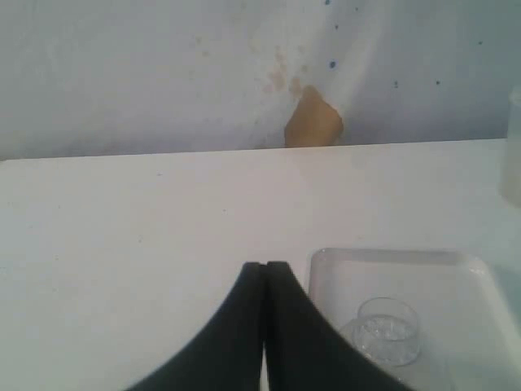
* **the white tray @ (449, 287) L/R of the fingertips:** Right.
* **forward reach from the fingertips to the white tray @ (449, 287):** 219mm.
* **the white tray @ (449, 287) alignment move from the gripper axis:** 178mm right, 158mm down.
